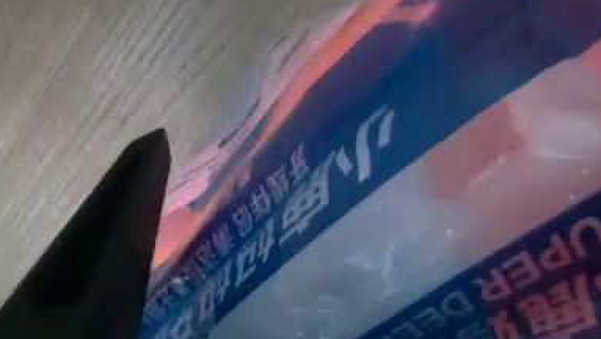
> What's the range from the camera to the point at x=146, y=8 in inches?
9.3 inches
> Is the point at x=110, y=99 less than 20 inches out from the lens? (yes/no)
Yes
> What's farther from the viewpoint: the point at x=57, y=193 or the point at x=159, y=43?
The point at x=57, y=193
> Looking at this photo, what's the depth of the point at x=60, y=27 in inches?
9.8 inches
